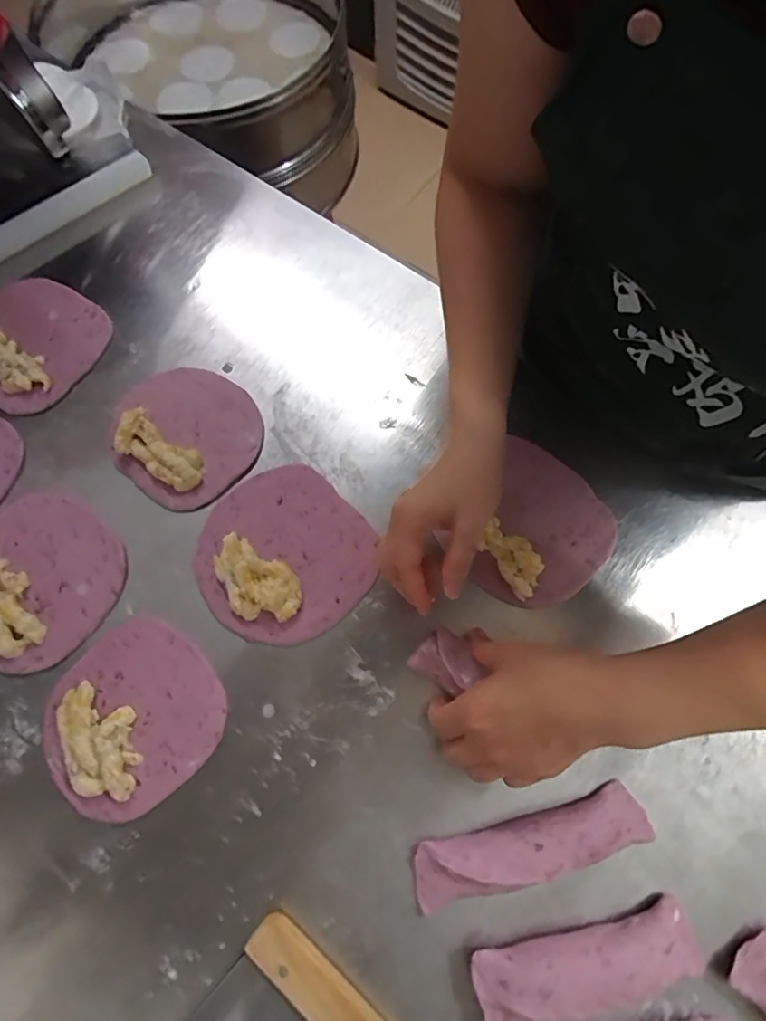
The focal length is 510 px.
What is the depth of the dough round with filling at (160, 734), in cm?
39.5
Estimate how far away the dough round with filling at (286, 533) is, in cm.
44.0
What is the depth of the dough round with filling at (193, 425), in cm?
47.5
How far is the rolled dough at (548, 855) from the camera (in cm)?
36.7
